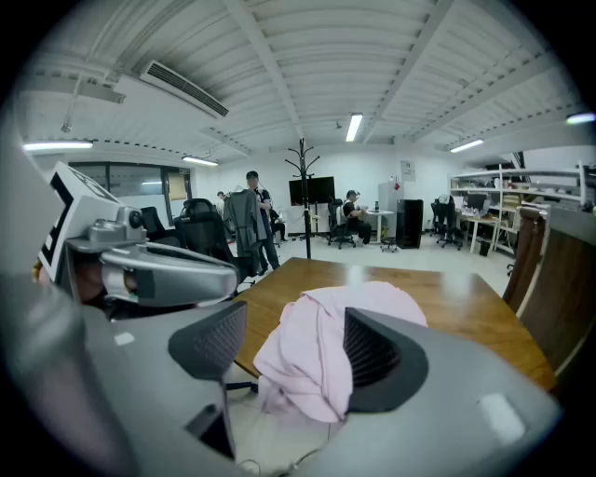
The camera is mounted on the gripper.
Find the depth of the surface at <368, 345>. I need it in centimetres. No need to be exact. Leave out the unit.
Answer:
7
